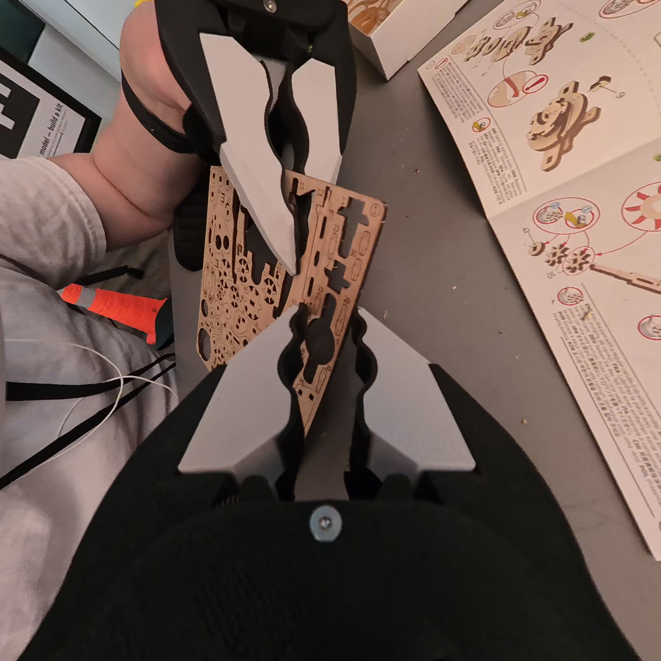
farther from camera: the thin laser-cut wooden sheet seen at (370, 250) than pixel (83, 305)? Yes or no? no
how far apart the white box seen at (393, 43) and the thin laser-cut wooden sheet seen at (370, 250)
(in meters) 0.202 m
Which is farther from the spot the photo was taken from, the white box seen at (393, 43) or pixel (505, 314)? The white box seen at (393, 43) is more distant.
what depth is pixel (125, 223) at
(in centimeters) 31.3 cm.
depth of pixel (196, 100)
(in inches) Depth: 4.5 in.
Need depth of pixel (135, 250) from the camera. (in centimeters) Maybe 232.4 cm.
